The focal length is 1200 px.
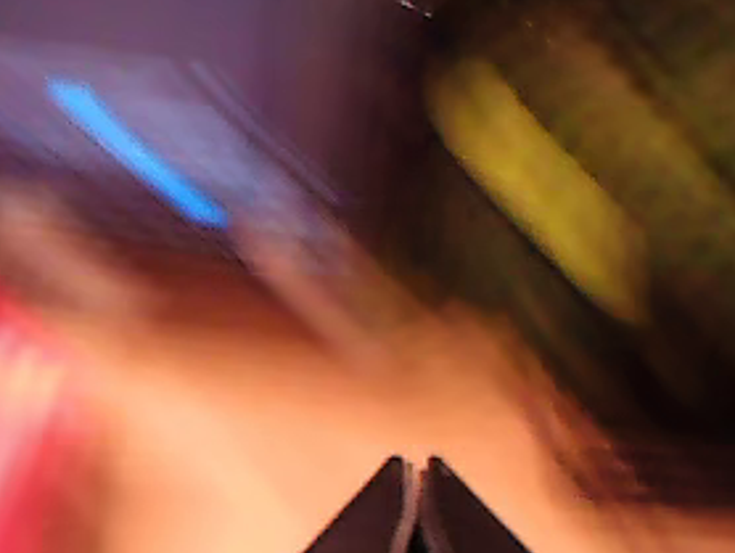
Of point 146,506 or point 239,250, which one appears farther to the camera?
point 146,506

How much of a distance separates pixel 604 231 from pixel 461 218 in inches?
4.62

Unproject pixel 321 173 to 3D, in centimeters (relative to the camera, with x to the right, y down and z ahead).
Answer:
(-1.6, -3.6, 41.3)

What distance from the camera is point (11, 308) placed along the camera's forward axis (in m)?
0.579

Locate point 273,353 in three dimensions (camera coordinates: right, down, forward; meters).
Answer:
(-0.045, 0.037, 0.575)

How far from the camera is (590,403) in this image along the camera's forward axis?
19.73 inches

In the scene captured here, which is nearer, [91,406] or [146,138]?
[146,138]

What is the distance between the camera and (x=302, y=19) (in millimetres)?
385

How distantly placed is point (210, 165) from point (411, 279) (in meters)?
0.153

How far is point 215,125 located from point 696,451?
9.88 inches

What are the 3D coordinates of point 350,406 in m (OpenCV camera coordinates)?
(-0.008, 0.059, 0.550)

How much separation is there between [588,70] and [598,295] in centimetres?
8.2

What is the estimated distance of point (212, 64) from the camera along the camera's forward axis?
1.306 ft

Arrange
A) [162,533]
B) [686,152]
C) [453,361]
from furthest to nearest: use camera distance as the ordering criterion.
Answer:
[453,361] > [162,533] > [686,152]

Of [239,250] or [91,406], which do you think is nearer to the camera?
[239,250]

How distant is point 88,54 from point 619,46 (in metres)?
0.178

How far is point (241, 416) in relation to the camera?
539mm

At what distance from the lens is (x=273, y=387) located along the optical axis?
1.825 ft

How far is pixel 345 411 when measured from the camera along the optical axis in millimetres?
547

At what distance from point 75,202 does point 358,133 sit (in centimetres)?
11.0

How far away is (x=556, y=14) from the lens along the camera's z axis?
15.80 inches

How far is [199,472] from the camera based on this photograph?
1.674 ft

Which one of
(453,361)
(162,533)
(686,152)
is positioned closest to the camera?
(686,152)
